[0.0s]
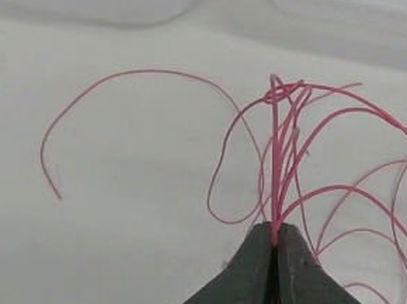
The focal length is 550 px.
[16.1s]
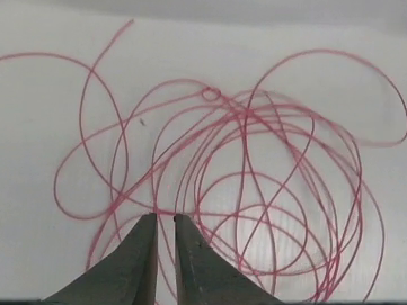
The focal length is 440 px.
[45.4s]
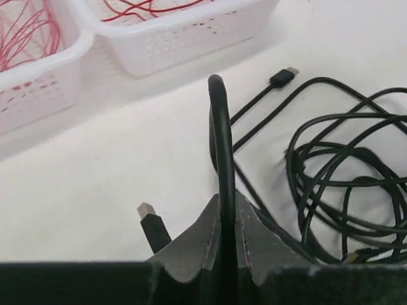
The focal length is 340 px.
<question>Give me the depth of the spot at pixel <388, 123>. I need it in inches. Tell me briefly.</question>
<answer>Around 15.1 inches.</answer>
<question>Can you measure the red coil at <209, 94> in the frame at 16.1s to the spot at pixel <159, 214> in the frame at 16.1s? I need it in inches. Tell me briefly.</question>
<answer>Straight line: 3.8 inches.</answer>
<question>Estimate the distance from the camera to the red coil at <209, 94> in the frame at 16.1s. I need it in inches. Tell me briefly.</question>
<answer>13.2 inches, roughly.</answer>
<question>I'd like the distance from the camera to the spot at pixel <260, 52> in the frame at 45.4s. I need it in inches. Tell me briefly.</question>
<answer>18.3 inches, roughly.</answer>
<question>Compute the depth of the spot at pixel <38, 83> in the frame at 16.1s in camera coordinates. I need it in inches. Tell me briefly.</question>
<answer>The depth is 12.9 inches.</answer>
